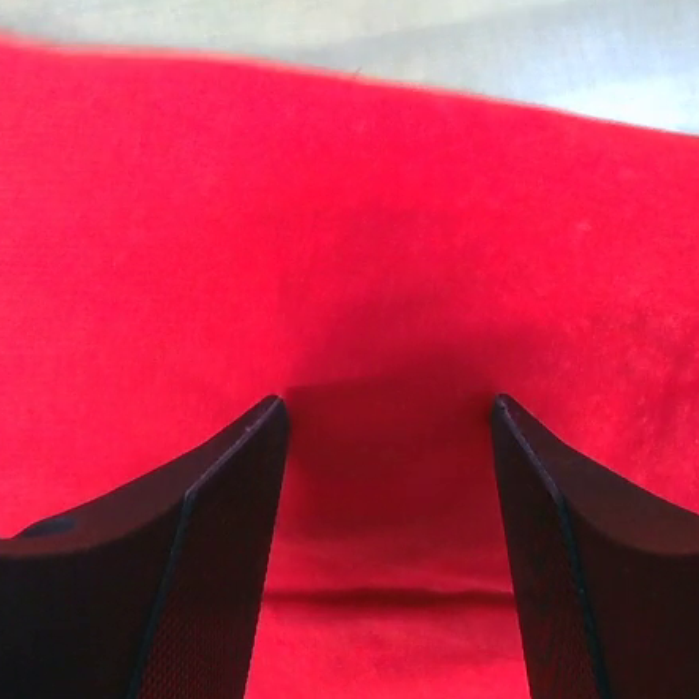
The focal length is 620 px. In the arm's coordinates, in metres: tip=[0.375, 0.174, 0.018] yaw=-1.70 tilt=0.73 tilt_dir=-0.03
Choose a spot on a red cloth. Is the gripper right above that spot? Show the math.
Red cloth: pixel (151, 242)
Spot straight below the gripper: (387, 407)
Error right in the picture ≈ -0.056 m
Error up in the picture ≈ 0.040 m
Picture right, in the arm's axes = (cos(yaw), sin(yaw)) = (cos(-1.70), sin(-1.70)) = (-0.129, -0.992)
Picture up, in the arm's axes = (-sin(yaw), cos(yaw)) = (0.992, -0.129)
Move = error right × picture right + error up × picture up = -0.056 × (-0.129, -0.992) + 0.040 × (0.992, -0.129) = (0.047, 0.050) m
New position = tip + move = (0.375, 0.174) + (0.047, 0.050) = (0.422, 0.224) m
Distance to move = √(0.047² + 0.050²) = 0.069 m
Lined up (within 0.02 m)? 0.069 ≥ 0.02, so no
